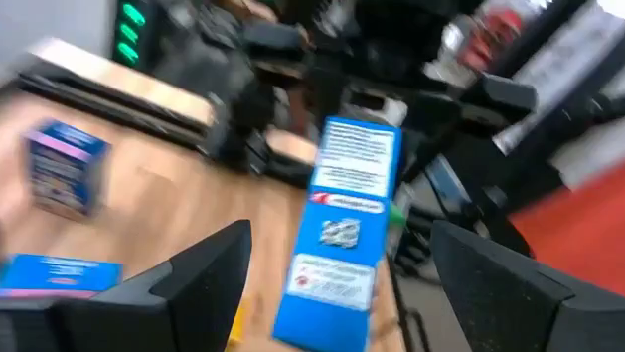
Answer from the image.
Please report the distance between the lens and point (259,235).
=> 56.5 cm
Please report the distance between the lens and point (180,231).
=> 50.0 cm
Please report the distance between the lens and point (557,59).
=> 268.5 cm
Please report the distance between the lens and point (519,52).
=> 273.6 cm
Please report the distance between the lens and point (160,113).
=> 63.8 cm
